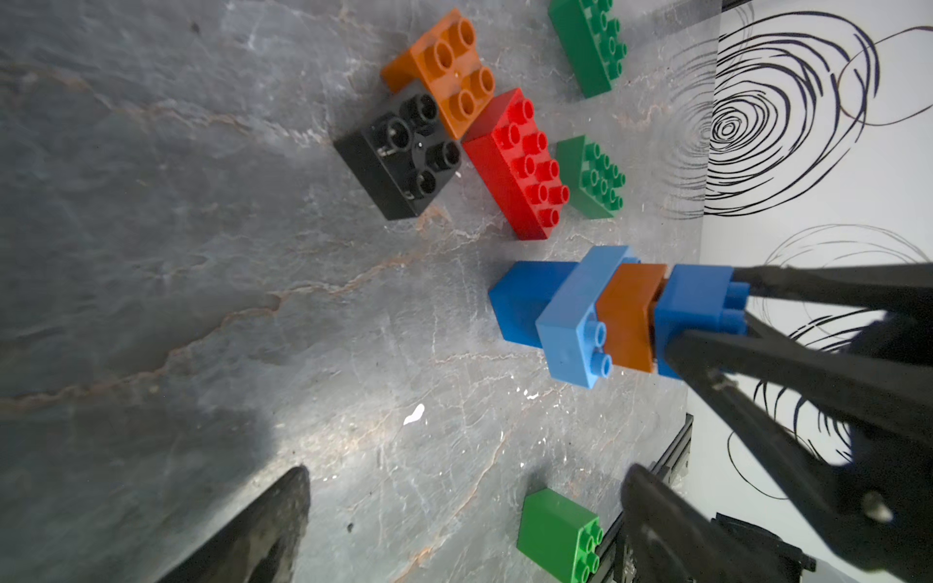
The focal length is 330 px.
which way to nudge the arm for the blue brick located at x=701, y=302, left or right Right.
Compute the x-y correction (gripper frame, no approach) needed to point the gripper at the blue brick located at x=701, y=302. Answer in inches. 3.3 inches to the right and 1.3 inches up.
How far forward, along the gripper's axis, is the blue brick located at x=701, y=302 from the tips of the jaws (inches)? 1.5 inches.
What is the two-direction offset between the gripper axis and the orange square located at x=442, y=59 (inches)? 0.3 inches to the left and 4.2 inches up.
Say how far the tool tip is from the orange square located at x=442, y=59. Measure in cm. 13.1 centimetres.
